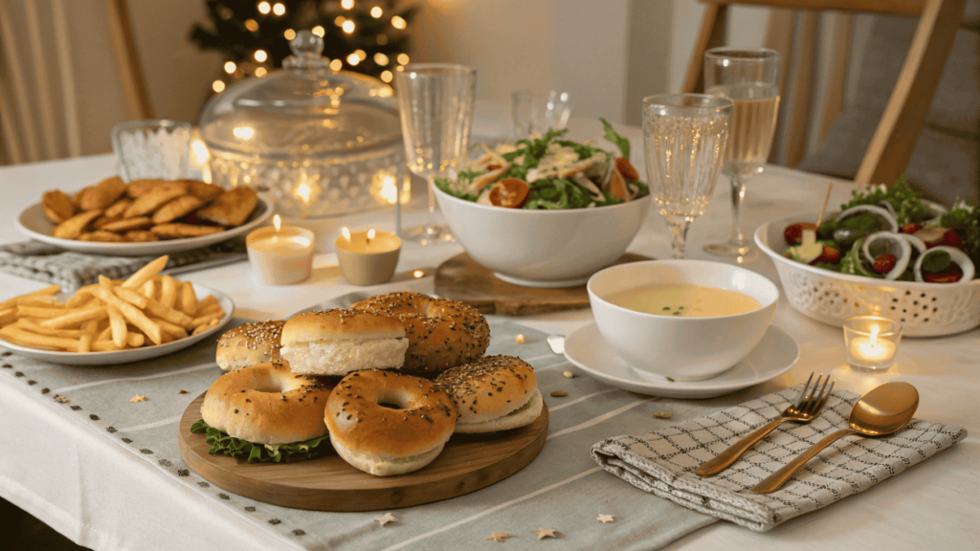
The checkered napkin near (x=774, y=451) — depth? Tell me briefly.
Looks like 37.1in.

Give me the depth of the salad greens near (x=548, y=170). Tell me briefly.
48.2in.

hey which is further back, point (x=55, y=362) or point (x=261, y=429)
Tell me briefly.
point (x=55, y=362)

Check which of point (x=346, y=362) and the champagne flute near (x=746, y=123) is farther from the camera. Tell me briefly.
The champagne flute near (x=746, y=123), by depth.

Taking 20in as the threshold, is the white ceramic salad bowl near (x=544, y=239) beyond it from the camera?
yep

